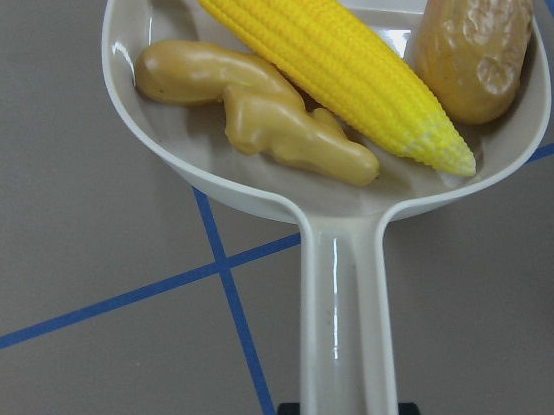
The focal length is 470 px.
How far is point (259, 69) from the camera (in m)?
0.220
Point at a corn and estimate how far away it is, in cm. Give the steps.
Pixel: (272, 7)
Edge pixels: (294, 82), (350, 13)
Size in the image = sqrt((350 - 294)^2 + (82 - 13)^2) = 89 px
Real size ≈ 4.3 cm
Distance = focal length * real size / size in the image = 470 * 4.3 / 89 = 22.7 cm
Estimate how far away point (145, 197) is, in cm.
42.2
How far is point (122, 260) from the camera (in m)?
0.410
